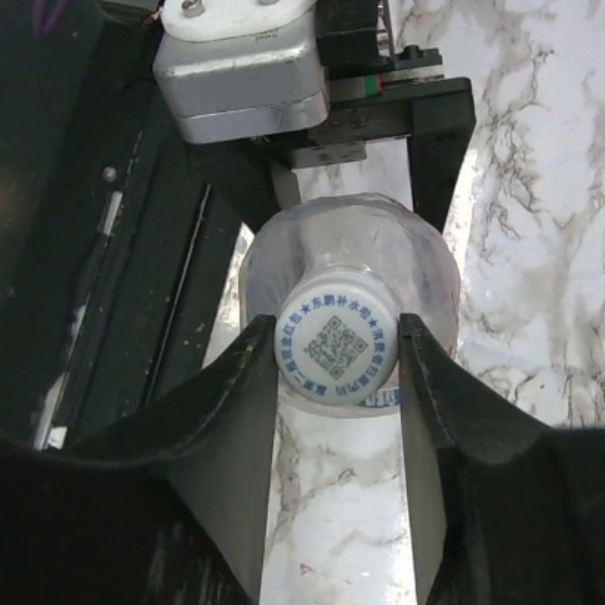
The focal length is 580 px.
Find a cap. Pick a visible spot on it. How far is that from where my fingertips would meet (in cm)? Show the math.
Where the fingertips would meet: pixel (339, 330), depth ≈ 14.9 cm
Cap: pixel (338, 323), depth ≈ 13.5 cm
Ahead = object depth − fingertip depth = 13.5 − 14.9 = -1.4 cm
Right of the fingertips ≈ 0.0 cm
Down from the fingertips ≈ -0.3 cm
Total distance = √(ahead² + right² + down²) = √((-1.4)² + 0.0² + (-0.3)²) = 1.4 cm
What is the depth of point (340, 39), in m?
0.14
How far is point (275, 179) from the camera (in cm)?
23.6
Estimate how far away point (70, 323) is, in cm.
44.1
